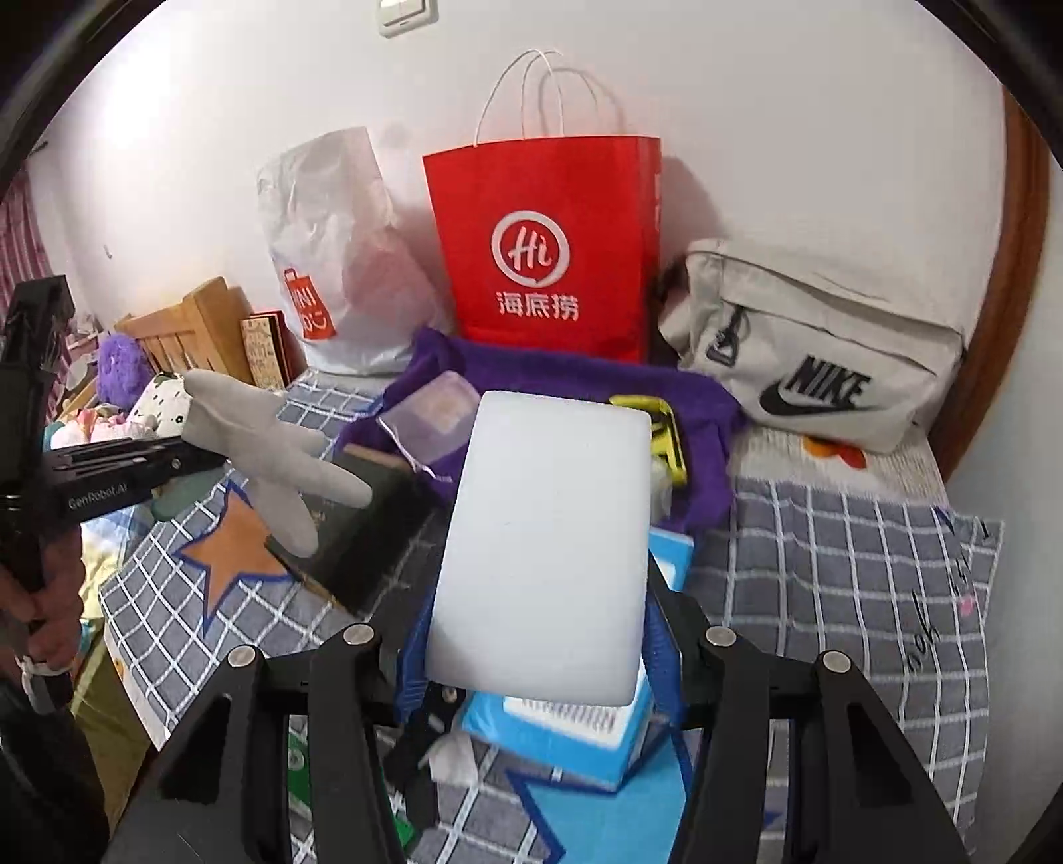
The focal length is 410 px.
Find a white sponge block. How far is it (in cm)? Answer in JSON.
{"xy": [540, 598], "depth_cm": 9.3}
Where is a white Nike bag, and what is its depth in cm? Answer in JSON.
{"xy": [817, 352], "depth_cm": 31.5}
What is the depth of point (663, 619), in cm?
8.2
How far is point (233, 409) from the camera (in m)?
0.17
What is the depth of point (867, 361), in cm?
29.7
